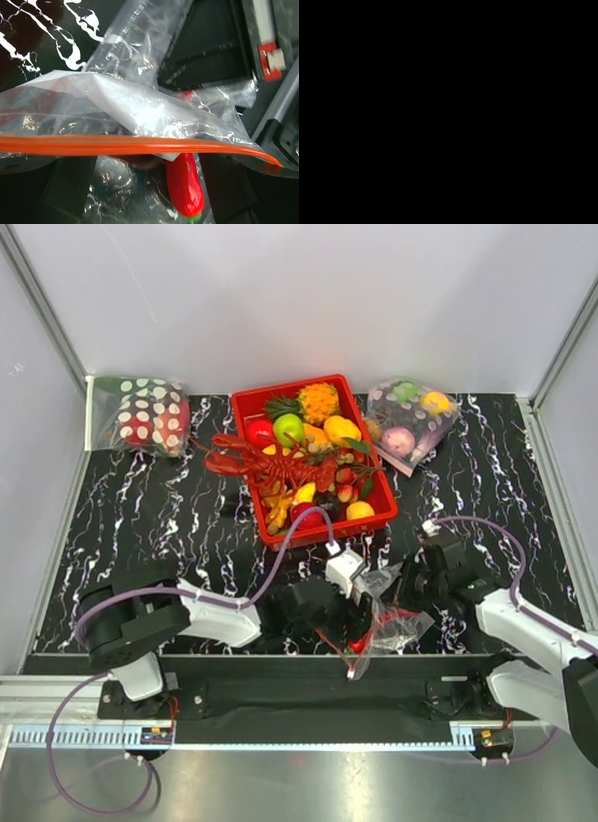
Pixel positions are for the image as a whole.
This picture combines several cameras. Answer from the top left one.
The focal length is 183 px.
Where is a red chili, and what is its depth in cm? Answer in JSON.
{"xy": [184, 186], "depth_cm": 16.4}
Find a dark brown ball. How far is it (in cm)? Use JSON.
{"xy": [140, 161], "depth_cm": 17.7}
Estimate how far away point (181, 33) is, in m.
0.129
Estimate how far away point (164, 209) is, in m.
0.176
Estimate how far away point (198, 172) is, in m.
0.195
